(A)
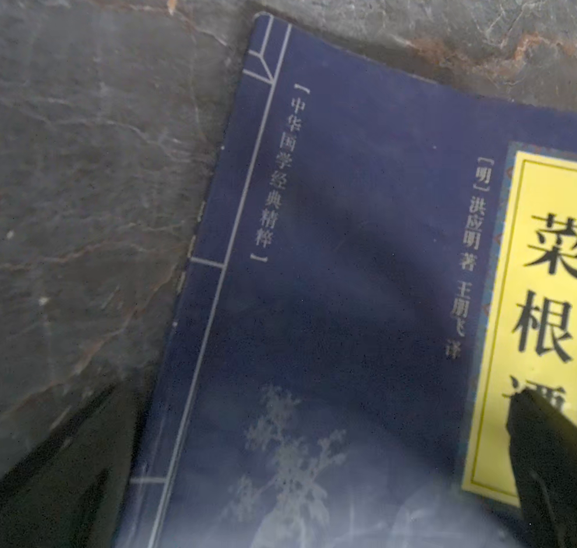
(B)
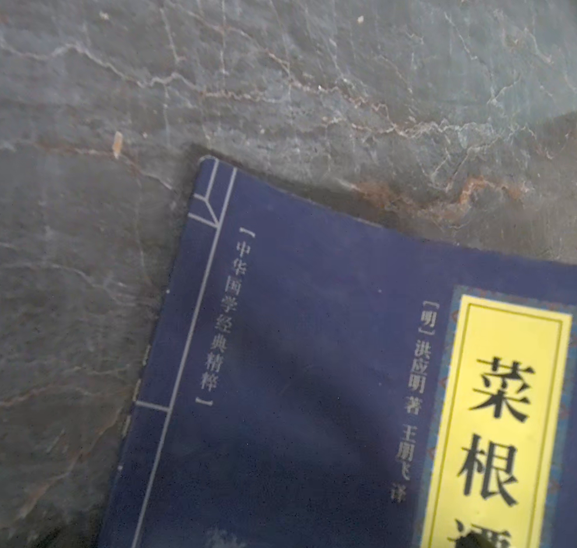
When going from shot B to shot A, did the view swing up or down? Down
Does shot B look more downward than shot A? No
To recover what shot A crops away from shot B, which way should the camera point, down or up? Up
